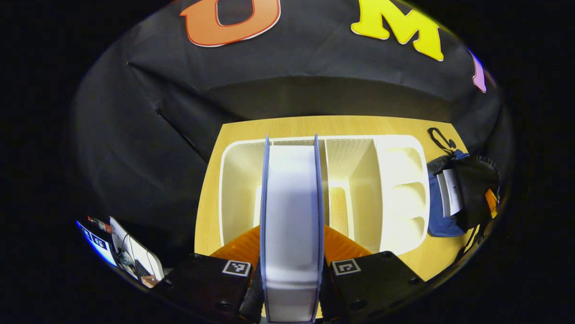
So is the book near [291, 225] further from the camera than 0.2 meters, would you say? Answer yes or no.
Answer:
No
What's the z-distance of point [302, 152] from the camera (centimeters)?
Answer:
About 13.6 centimeters
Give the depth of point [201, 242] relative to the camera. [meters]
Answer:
About 0.301 meters
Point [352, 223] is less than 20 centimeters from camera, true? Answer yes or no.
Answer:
No
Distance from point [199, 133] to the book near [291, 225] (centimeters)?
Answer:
About 62.9 centimeters
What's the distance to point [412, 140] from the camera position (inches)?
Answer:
About 7.5 inches
